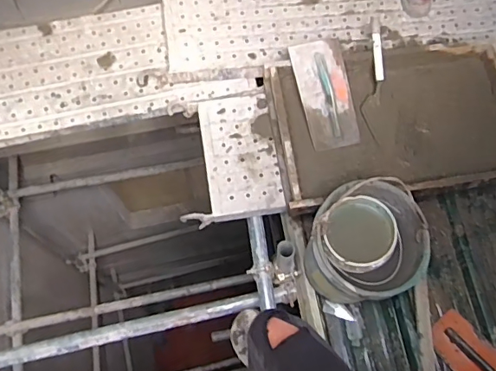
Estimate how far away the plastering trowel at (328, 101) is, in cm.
152.9
